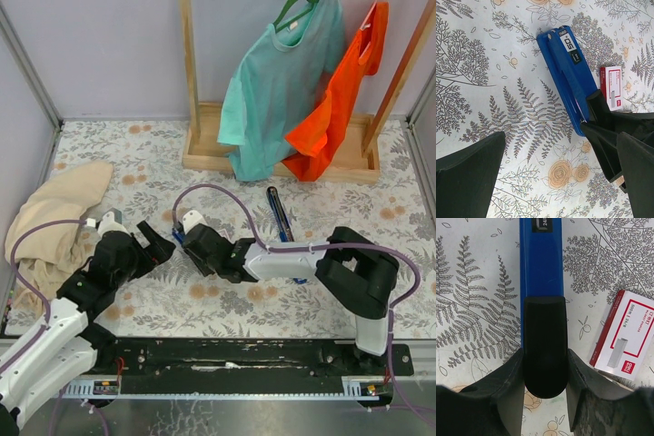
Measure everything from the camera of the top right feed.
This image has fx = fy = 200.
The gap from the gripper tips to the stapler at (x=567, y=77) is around 4 inches.
